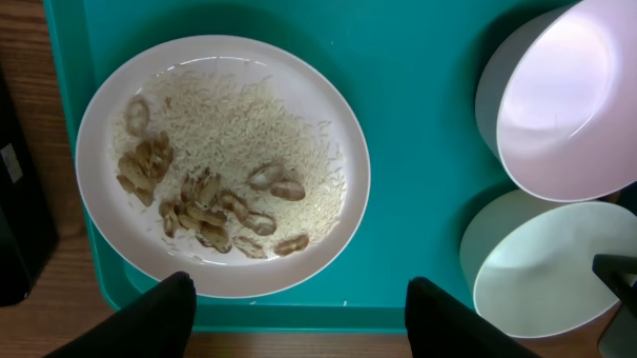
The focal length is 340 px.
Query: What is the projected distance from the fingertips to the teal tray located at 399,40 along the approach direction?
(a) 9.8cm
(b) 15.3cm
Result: (b) 15.3cm
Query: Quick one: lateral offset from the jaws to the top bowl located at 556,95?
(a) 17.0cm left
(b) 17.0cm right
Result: (b) 17.0cm right
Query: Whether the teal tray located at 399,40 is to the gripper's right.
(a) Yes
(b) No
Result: (a) Yes
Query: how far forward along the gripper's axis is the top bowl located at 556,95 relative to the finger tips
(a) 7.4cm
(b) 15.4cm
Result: (b) 15.4cm
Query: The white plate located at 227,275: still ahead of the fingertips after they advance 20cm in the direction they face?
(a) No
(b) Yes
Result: (a) No
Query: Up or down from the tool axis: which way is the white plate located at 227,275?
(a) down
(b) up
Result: (a) down
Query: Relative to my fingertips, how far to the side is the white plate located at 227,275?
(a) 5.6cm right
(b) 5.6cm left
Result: (b) 5.6cm left
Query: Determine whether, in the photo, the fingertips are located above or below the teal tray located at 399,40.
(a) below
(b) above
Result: (a) below
